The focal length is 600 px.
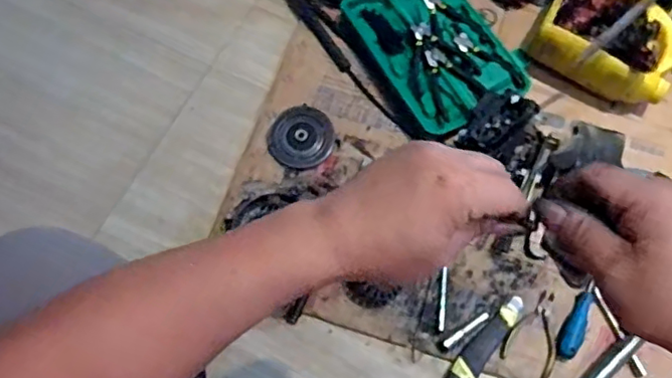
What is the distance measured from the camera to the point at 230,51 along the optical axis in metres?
1.029

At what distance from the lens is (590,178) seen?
328mm

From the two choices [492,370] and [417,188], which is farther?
[492,370]

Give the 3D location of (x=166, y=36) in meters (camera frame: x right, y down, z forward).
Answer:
(-0.288, -0.260, 1.042)

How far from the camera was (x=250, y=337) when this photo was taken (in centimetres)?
84.7

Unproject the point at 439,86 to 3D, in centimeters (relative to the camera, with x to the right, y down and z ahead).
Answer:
(16.6, -16.4, 96.0)

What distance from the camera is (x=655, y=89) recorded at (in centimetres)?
90.0

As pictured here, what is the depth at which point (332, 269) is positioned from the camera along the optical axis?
0.337 meters

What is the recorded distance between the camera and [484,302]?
854 millimetres

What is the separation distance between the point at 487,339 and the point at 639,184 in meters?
0.562

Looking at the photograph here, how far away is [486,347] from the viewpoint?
824 millimetres

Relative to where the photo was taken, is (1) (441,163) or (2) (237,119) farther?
(2) (237,119)

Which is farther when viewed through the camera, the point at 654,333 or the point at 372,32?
the point at 372,32

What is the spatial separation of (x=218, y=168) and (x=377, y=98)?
0.280 meters

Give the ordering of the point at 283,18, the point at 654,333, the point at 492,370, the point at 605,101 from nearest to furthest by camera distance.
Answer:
the point at 654,333 < the point at 492,370 < the point at 605,101 < the point at 283,18

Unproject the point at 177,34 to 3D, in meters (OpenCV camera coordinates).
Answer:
(-0.270, -0.265, 1.045)

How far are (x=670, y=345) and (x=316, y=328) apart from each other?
60.3cm

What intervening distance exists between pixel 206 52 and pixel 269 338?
0.491 meters

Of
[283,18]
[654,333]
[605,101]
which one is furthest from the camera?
[283,18]

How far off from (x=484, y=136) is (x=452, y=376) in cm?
34.4

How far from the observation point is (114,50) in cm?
104.1

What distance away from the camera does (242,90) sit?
1.003 m

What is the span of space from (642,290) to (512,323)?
562mm
